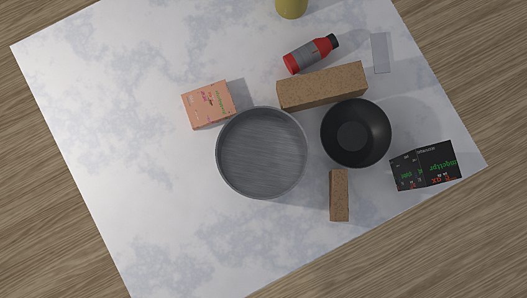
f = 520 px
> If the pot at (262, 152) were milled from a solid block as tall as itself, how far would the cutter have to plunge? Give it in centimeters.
6.6
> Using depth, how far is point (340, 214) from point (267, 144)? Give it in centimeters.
19.7
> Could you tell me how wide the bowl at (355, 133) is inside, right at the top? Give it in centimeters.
13.1
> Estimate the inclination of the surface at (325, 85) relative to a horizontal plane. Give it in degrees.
0
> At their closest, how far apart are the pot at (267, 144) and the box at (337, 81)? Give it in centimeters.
0.4
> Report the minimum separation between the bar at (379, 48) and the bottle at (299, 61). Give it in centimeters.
6.9
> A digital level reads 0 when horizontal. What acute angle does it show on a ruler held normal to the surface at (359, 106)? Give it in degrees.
38
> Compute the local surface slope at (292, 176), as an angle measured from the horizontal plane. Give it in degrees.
0
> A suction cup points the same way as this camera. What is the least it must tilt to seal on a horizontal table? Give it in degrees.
7
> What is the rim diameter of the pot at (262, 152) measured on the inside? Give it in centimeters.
16.5
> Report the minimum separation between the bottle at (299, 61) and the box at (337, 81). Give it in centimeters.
1.5
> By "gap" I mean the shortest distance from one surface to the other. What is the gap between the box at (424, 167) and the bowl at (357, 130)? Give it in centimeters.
1.7
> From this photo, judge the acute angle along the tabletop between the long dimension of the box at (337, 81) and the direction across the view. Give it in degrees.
14
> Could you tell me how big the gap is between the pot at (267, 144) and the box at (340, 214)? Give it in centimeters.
4.6
